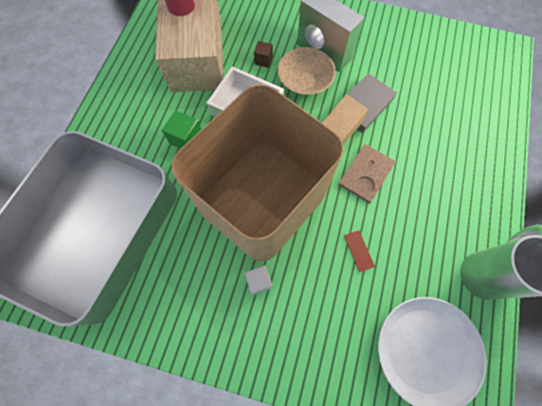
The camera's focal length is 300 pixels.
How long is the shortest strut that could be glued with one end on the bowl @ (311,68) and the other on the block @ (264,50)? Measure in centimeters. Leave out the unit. 2.3
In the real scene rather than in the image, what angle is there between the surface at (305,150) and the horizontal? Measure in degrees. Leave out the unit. 90
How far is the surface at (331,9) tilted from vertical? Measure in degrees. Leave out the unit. 90
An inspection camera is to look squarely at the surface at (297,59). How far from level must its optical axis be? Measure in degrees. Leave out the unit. 50
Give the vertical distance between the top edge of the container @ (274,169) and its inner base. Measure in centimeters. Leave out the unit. 13.4
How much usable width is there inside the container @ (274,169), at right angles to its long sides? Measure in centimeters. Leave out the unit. 14.7
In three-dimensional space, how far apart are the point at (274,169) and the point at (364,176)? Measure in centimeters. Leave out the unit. 14.7
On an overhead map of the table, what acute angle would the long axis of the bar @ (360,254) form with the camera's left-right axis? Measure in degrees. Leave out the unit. 71
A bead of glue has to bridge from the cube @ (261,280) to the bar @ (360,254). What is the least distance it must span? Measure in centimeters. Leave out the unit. 13.0
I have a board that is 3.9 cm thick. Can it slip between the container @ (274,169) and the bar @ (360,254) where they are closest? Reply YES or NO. YES
